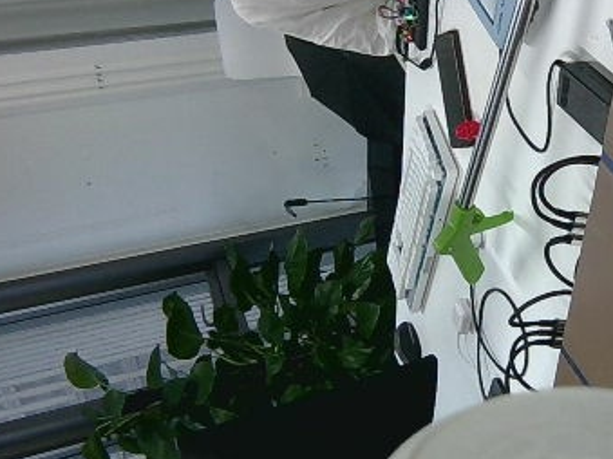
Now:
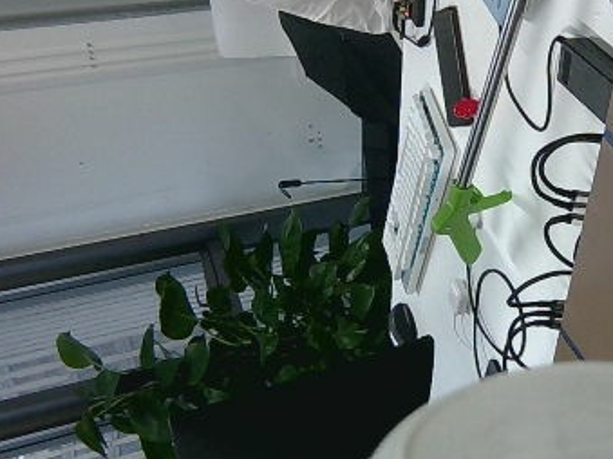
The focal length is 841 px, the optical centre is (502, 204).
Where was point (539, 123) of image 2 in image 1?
[539, 145]
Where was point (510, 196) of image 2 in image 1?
[512, 216]
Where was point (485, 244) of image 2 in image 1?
[488, 264]
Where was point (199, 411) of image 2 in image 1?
[206, 430]
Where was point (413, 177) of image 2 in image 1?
[416, 198]
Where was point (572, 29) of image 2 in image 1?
[570, 53]
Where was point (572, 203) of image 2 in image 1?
[571, 224]
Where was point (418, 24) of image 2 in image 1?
[421, 47]
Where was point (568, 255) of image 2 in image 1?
[568, 275]
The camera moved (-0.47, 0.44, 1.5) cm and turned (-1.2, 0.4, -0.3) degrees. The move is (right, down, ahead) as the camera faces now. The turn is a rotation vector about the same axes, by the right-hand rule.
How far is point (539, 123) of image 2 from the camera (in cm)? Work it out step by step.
Match in image 1: (539, 145)
Lens distortion: small
With the camera's turn undone = (539, 145) rotated by (1.2, -0.4, 0.3) degrees = (534, 127)
Shift in x = 534 - 539 = -5 px, too small to triangulate
Depth by eye ≈ 95.8 cm
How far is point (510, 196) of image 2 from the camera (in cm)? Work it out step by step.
Match in image 1: (512, 216)
Lens distortion: small
With the camera's turn undone = (512, 216) rotated by (1.2, -0.4, 0.3) degrees = (506, 198)
Shift in x = 506 - 510 = -4 px, too small to triangulate
Depth by eye ≈ 106.5 cm
